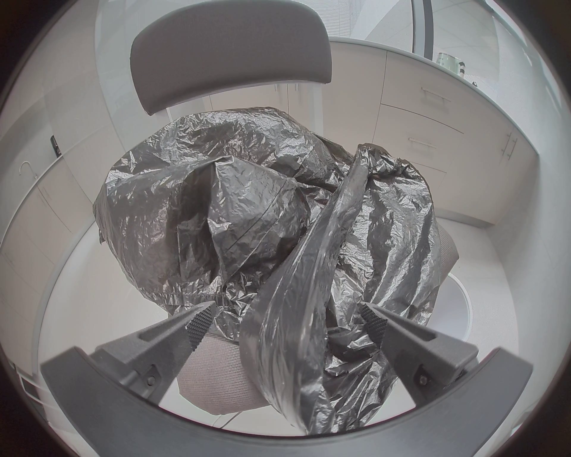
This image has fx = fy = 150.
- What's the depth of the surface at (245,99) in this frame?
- 53.6cm.
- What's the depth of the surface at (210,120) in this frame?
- 15.6cm.
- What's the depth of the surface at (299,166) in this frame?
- 18.0cm.
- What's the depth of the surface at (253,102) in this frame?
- 54.6cm.
